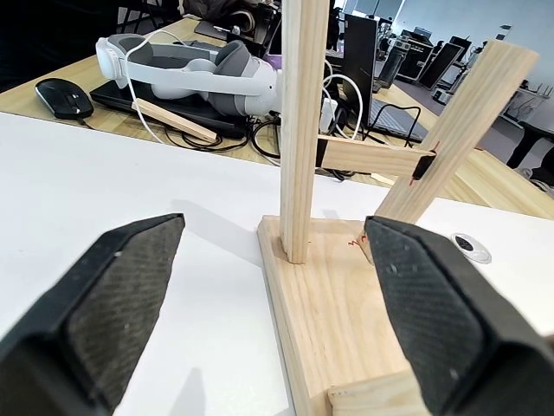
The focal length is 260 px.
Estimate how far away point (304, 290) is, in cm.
22.9
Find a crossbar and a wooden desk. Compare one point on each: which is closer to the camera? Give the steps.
Crossbar: at (369, 158), depth ≈ 21.5 cm
Wooden desk: at (34, 103), depth ≈ 40.4 cm
Compare the depths: 21.5 < 40.4
Closer: crossbar
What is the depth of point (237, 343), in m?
0.206
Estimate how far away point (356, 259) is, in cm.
26.4
